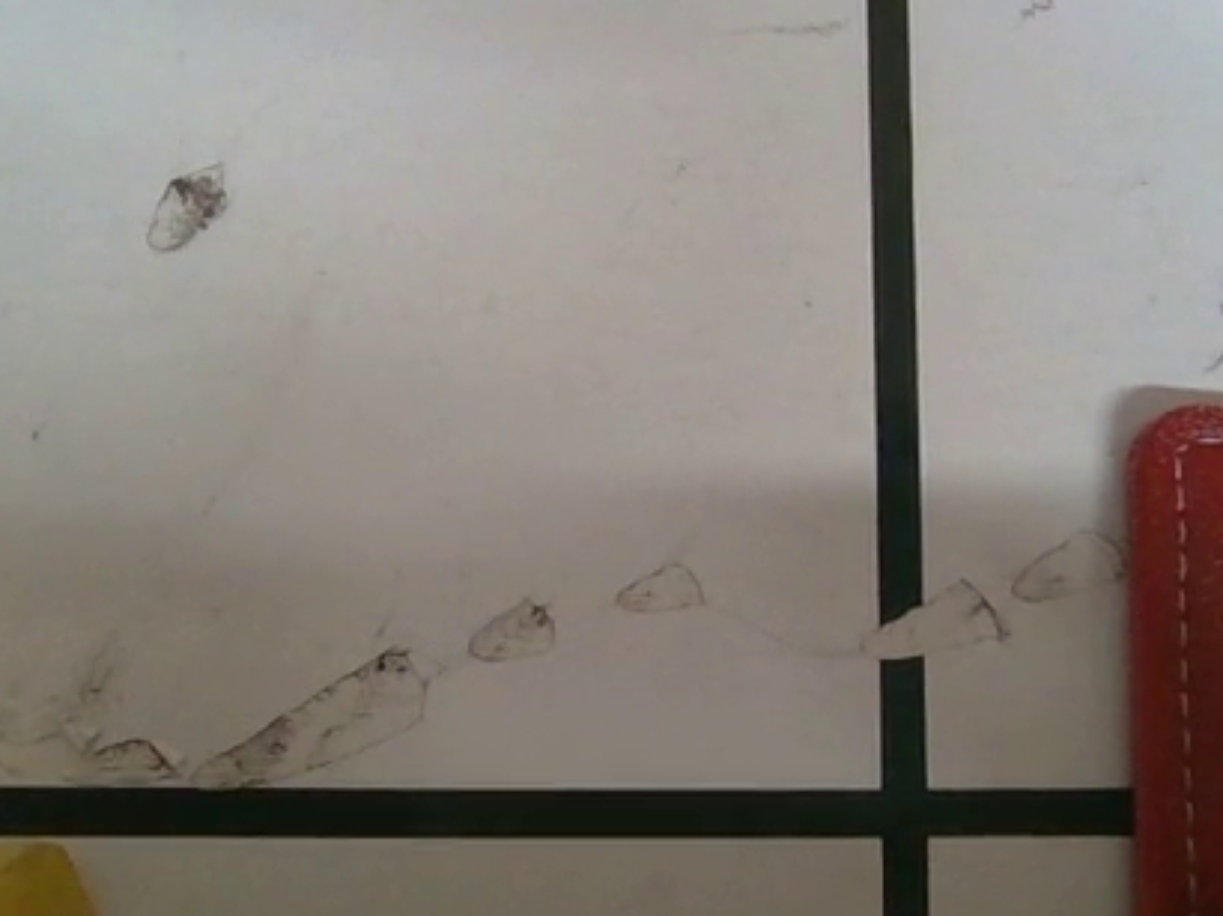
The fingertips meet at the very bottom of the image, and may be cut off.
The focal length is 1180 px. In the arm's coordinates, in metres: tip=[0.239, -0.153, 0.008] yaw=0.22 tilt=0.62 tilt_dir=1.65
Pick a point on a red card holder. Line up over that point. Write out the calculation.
Red card holder: at (1218, 642)
Where the gripper would land: (657, 898)
Gap right in the picture ≈ 0.047 m
Gap up in the picture ≈ 0.021 m
Picture right, in the arm's axes = (cos(yaw), sin(yaw)) = (cos(0.22), sin(0.22)) = (0.976, 0.218)
Picture up, in the arm's axes = (-sin(yaw), cos(yaw)) = (-0.218, 0.976)
Move = gap right · picture right + gap up · picture up = 0.047 · (0.976, 0.218) + 0.021 · (-0.218, 0.976) = (0.041, 0.031) m
Target = tip + move = (0.239, -0.153) + (0.041, 0.031) = (0.280, -0.122) m
Distance to move = √(0.041² + 0.031²) = 0.051 m
Lined up before the move (within 0.02 m)? 0.051 ≥ 0.02, so no
